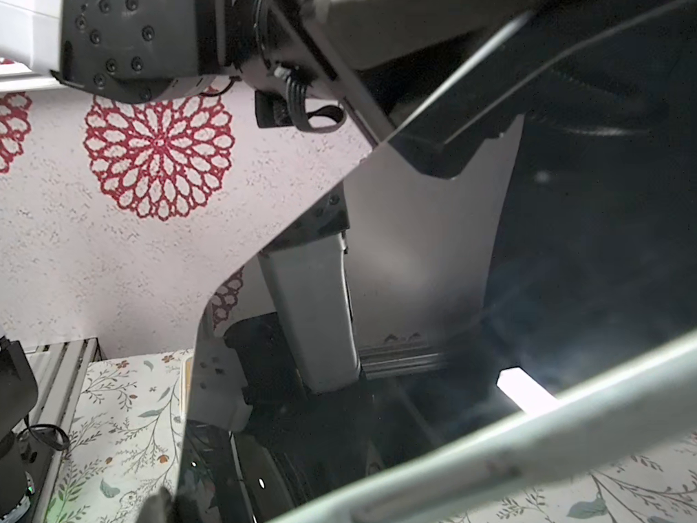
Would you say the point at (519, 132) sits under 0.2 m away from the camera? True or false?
True
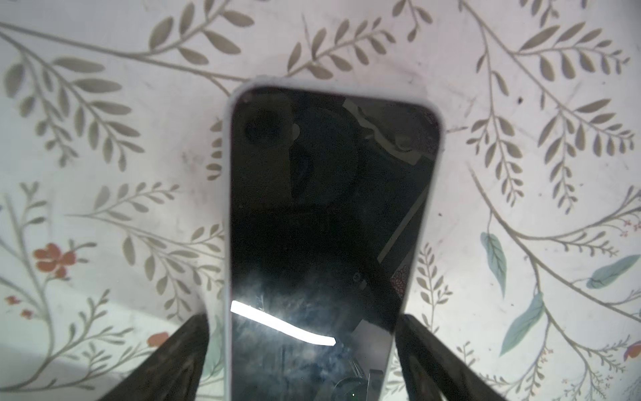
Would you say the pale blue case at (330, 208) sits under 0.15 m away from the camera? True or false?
True
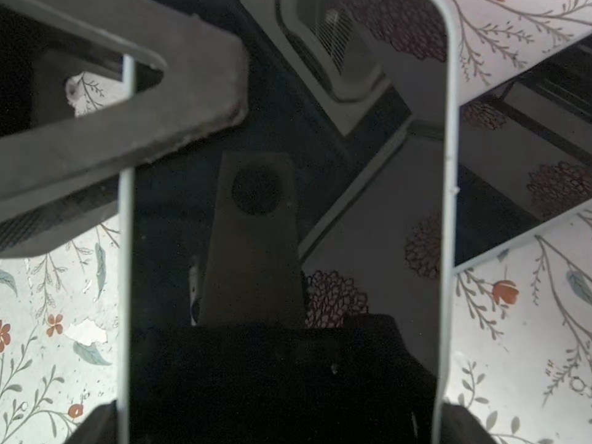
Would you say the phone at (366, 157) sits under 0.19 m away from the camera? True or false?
True
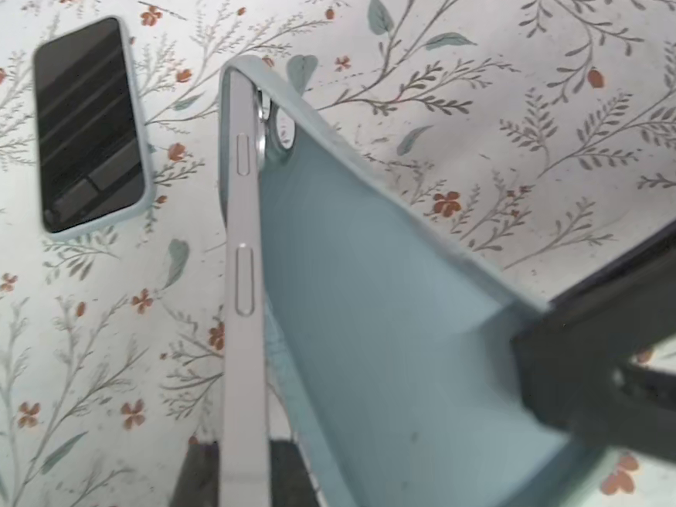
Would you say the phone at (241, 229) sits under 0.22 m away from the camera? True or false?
True
